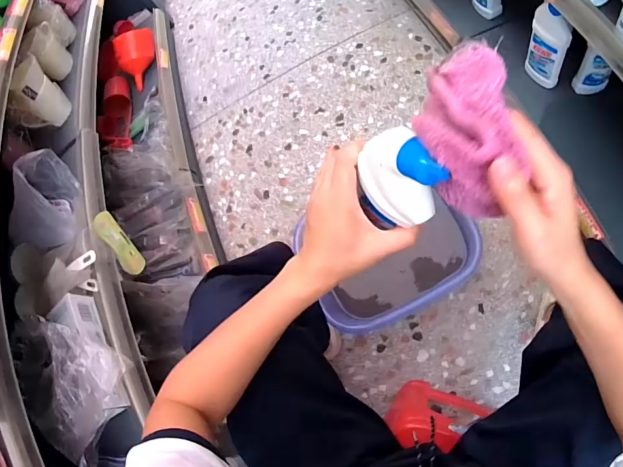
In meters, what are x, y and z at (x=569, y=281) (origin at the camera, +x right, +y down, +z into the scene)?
(0.174, 0.036, 0.234)

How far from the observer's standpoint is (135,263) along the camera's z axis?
2.210 feet

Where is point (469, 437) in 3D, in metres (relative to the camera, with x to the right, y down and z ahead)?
(0.206, 0.294, 0.482)

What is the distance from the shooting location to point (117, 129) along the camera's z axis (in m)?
1.11

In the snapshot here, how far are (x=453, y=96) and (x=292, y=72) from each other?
966 millimetres

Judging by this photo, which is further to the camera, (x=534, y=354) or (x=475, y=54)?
(x=534, y=354)

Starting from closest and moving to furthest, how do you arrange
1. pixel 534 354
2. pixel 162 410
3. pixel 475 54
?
pixel 475 54 → pixel 162 410 → pixel 534 354

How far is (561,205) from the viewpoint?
21.6 cm

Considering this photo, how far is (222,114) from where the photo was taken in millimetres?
1141

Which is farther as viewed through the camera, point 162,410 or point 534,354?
point 534,354

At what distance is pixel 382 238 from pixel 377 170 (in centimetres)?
6.3

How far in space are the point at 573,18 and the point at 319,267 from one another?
1.615ft

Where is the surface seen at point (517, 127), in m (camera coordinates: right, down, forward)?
(0.122, -0.064, 0.212)

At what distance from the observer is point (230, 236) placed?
103.9cm

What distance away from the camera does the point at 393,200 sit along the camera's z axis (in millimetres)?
333

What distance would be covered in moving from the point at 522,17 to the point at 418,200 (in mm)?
746

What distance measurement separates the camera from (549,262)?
0.23 m

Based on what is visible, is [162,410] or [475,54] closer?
[475,54]

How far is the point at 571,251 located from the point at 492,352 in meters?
0.64

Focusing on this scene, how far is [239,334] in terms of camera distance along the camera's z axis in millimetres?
366

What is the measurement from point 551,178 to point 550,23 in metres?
0.54

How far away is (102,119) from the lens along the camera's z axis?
44.51 inches

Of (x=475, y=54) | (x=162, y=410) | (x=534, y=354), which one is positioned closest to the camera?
(x=475, y=54)
